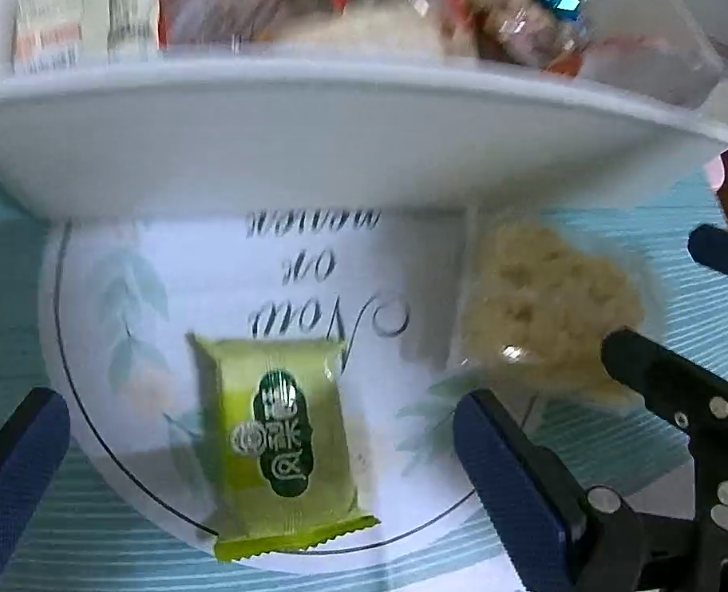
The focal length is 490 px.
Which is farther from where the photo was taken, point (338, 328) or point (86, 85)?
point (338, 328)

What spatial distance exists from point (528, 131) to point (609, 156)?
49mm

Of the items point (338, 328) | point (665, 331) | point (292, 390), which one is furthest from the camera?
point (665, 331)

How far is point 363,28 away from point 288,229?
8.1 centimetres

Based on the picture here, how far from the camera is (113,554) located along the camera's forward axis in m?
0.13

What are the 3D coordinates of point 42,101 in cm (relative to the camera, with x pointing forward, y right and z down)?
(8.4, -6.9, -4.3)

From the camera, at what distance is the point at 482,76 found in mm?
111

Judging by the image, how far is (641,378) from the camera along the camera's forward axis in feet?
0.45

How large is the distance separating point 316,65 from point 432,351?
11.3cm

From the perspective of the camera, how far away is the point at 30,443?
3.10 inches

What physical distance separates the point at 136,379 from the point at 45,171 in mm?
73

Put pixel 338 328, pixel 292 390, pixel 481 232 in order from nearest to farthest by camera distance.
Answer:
pixel 292 390, pixel 338 328, pixel 481 232

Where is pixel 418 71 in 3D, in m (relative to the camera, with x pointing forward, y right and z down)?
(0.106, 0.015, -0.051)

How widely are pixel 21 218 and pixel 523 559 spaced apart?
0.618 ft

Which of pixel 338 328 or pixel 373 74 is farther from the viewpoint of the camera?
pixel 338 328

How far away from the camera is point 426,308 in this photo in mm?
184

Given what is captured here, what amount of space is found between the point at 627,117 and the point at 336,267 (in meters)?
0.12

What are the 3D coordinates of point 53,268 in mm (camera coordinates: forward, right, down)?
(147, -108, -8)

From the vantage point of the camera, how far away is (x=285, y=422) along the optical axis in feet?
0.46

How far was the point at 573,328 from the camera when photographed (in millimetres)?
167

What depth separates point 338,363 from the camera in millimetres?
166

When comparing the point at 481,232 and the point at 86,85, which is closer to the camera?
the point at 86,85

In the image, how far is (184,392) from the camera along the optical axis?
0.15 metres
